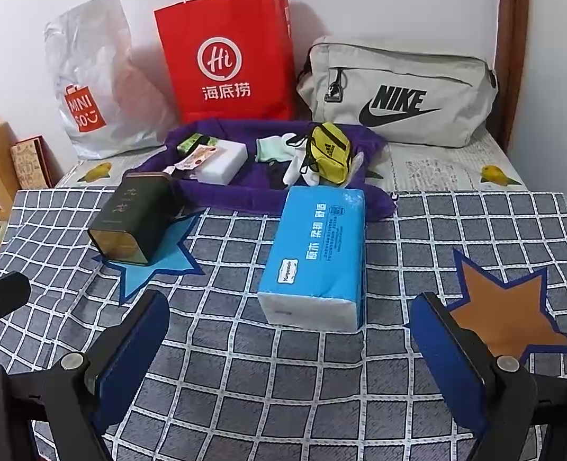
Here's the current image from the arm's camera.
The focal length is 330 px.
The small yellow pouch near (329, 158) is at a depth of 17 inches.
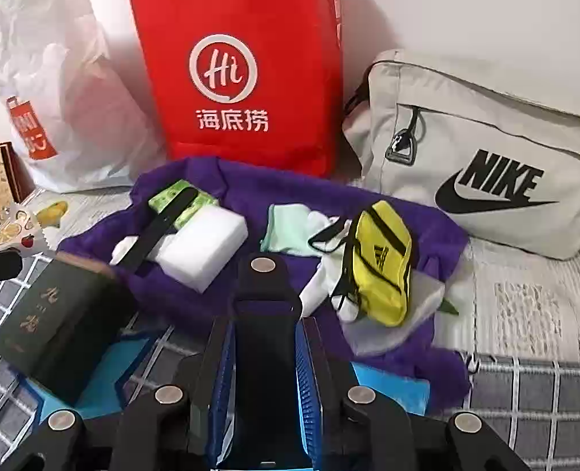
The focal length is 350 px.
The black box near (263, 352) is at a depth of 4 inches.
